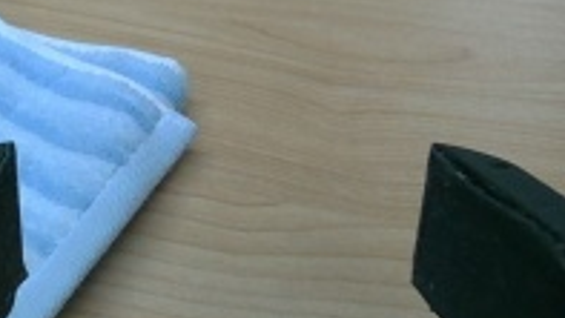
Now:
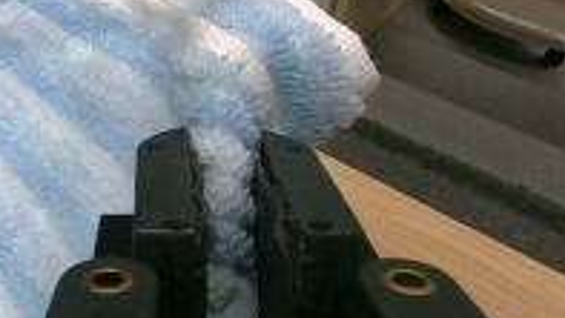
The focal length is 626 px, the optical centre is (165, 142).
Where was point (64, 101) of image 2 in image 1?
moved
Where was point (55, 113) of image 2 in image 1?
moved
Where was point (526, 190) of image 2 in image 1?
out of view
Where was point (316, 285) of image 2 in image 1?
on the gripper
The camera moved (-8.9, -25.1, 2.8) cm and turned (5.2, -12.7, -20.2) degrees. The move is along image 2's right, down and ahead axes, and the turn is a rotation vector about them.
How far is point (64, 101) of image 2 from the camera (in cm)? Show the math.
Same point in image 1: it moved, so can't triangulate
Depth by eye ≈ 15.2 cm
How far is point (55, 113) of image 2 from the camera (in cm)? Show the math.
Same point in image 1: it moved, so can't triangulate
Depth by eye ≈ 15.0 cm
